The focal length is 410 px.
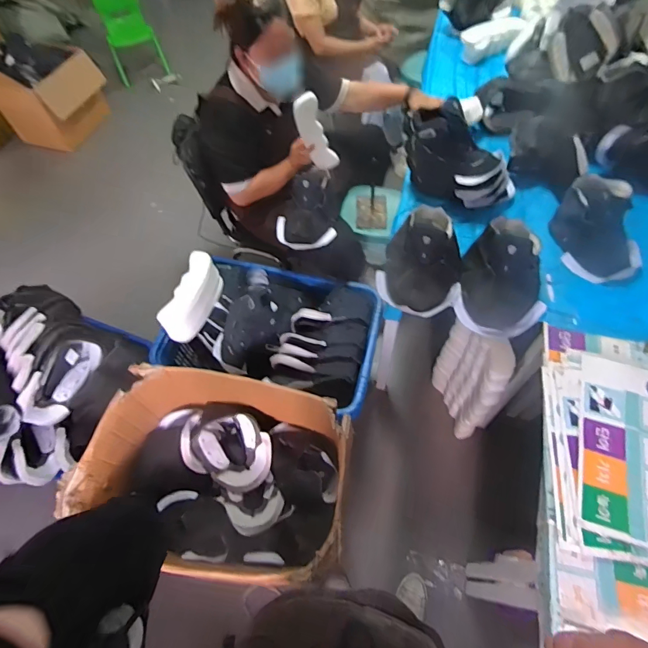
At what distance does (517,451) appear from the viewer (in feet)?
5.62

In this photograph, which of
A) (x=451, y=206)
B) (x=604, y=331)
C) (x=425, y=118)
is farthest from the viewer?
(x=451, y=206)

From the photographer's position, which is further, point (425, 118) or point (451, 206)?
point (451, 206)

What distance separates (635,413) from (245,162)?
1423 millimetres

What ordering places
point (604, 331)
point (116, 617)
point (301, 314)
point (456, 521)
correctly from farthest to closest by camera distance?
1. point (456, 521)
2. point (301, 314)
3. point (604, 331)
4. point (116, 617)

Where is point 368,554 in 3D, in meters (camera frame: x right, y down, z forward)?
(0.157, 0.817, 1.467)

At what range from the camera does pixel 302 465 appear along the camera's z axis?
136.7 cm

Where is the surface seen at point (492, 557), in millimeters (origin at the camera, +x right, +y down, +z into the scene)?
(605, 839, 1488)

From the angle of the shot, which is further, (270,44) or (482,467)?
(482,467)

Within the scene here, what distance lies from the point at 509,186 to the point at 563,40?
59.2 centimetres

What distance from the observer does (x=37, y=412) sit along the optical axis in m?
1.28

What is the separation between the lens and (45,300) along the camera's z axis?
1.45 meters

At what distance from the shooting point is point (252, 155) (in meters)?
1.53

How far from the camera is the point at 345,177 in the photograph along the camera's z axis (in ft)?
5.52

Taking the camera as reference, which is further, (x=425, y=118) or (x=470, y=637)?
(x=470, y=637)

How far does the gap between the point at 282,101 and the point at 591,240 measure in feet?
3.54

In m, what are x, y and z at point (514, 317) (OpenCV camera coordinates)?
(0.504, -0.018, 1.094)

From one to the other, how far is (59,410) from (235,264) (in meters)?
0.78

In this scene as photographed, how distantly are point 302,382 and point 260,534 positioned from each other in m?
0.50

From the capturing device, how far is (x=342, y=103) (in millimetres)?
1563

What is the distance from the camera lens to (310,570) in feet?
3.21

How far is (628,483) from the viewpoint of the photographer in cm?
87.8

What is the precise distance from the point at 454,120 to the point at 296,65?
0.59 metres
